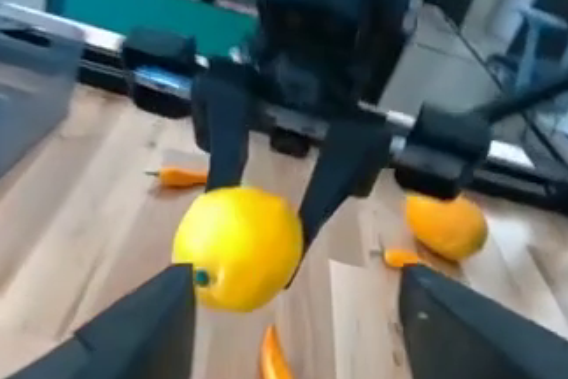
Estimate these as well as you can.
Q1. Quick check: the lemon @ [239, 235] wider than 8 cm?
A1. No.

